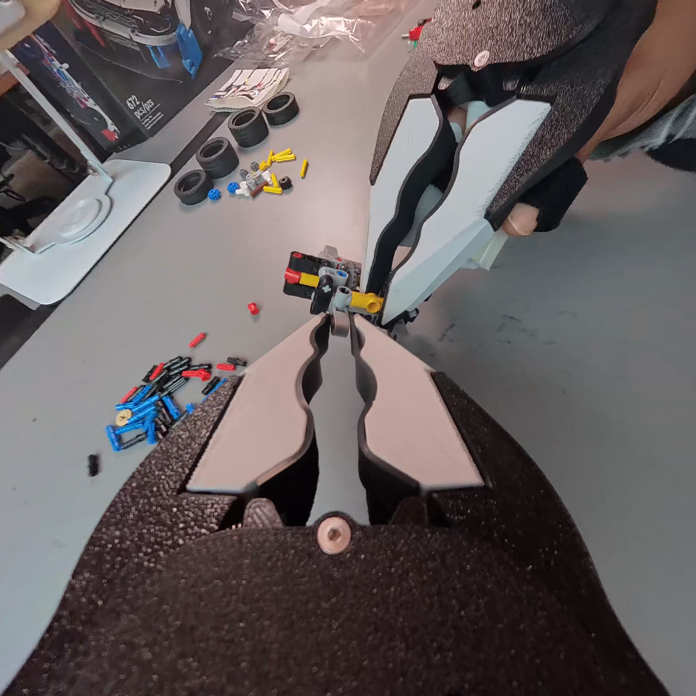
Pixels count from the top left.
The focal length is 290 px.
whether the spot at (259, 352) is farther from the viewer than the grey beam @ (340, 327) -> yes
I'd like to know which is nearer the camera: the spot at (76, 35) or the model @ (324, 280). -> the model @ (324, 280)
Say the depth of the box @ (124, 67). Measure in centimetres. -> 38.4 centimetres
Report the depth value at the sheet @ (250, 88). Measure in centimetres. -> 40.0 centimetres
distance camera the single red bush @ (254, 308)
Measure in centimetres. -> 24.0 centimetres
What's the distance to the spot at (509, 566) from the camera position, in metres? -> 0.048 metres
